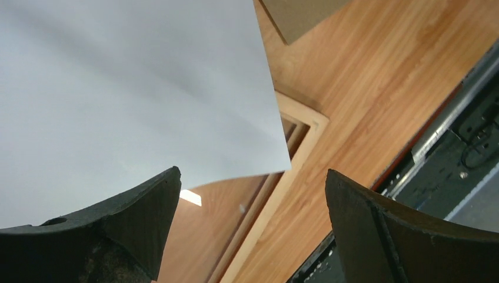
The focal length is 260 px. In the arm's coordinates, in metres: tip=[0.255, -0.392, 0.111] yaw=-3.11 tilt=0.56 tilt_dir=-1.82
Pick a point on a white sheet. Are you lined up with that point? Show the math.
White sheet: pixel (137, 95)
Going straight down, the gripper lands at: (235, 128)
Offset right in the picture ~ -0.080 m
Offset up in the picture ~ 0.032 m
Picture right, in the arm's axes = (cos(yaw), sin(yaw)) = (cos(-3.11), sin(-3.11)) = (-1.000, -0.032)
Picture up, in the arm's axes = (-sin(yaw), cos(yaw)) = (0.032, -1.000)
Move = offset right * picture right + offset up * picture up = -0.080 * (-1.000, -0.032) + 0.032 * (0.032, -1.000) = (0.081, -0.029) m
Goal = tip + move = (0.255, -0.392) + (0.081, -0.029) = (0.336, -0.421) m
Distance to move = sqrt(0.081**2 + (-0.029)**2) = 0.086 m
Lined up (within 0.02 m)? 0.086 >= 0.02, so no
